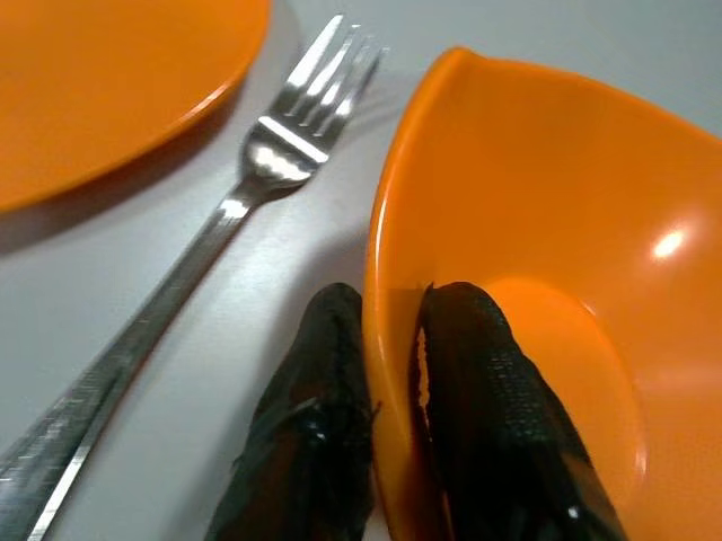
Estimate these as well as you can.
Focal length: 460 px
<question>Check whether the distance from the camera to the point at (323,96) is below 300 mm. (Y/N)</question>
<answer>Y</answer>
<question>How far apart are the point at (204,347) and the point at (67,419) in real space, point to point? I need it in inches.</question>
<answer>Approx. 1.2 in</answer>
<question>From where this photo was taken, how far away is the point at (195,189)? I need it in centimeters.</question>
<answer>Approx. 12.5 cm</answer>
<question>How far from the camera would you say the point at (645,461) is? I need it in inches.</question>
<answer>Approx. 5.5 in</answer>
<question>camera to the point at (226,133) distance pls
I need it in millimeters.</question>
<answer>Approx. 134 mm</answer>
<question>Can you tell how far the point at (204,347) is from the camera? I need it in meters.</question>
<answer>Approx. 0.109 m</answer>
